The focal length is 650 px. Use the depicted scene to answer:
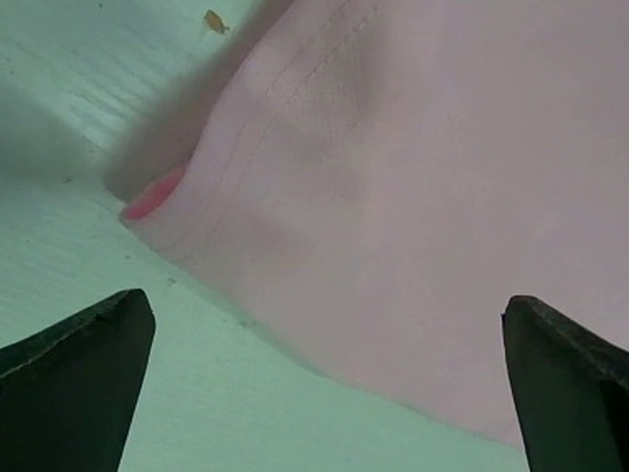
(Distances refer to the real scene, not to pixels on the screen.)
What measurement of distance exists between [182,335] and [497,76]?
0.434 feet

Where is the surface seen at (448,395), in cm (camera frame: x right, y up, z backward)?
(6.5, -7.7, -30.9)

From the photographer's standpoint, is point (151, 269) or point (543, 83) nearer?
point (151, 269)

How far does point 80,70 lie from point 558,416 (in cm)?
12.6

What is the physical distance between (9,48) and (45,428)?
85 mm

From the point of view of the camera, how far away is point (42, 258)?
0.177 metres

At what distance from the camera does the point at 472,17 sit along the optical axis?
187 millimetres

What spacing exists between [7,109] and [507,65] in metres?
0.144

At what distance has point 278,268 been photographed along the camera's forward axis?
0.215m

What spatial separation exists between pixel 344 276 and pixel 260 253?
0.121 ft

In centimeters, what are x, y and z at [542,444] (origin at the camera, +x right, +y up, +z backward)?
(4.3, -3.9, -11.8)

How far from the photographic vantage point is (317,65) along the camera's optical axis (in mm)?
172

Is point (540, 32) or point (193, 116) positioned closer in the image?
point (193, 116)

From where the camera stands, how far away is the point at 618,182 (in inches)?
10.46

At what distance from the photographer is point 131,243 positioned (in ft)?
0.610

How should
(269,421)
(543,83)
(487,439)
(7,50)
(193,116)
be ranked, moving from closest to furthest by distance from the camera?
(7,50), (193,116), (543,83), (269,421), (487,439)

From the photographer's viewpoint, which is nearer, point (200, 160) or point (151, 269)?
point (200, 160)

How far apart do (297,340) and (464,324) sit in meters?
0.082

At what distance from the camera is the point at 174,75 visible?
16.3 cm

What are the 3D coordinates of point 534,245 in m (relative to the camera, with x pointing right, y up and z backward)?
(0.092, -0.004, -0.267)

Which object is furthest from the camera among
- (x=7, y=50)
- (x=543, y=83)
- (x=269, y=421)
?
(x=269, y=421)

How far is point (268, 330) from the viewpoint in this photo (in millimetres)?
230

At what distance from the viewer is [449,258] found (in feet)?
0.817
